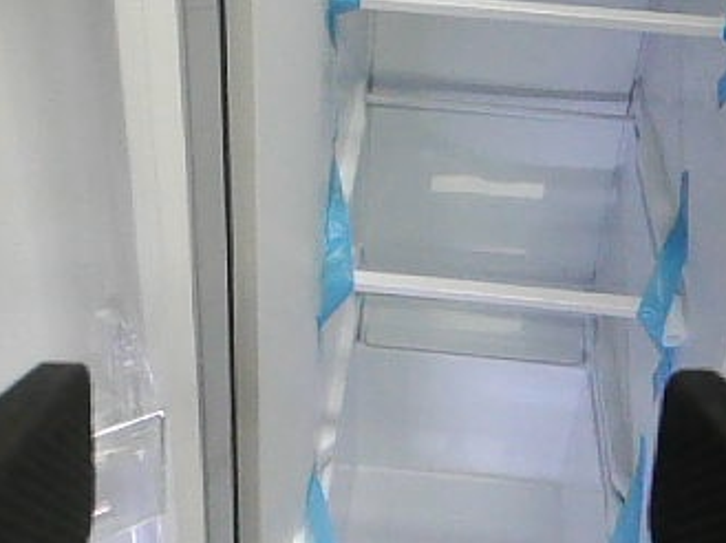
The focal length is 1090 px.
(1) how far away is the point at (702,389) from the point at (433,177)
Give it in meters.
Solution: It's about 1.037 meters.
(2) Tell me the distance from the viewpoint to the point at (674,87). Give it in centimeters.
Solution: 92.6 centimeters or so.
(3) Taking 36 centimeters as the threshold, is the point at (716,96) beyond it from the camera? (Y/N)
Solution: Y
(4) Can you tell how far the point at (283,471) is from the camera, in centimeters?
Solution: About 82.5 centimeters.
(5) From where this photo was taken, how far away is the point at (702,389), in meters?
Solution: Its depth is about 0.122 meters.
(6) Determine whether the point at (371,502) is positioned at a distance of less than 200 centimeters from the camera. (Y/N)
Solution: Y
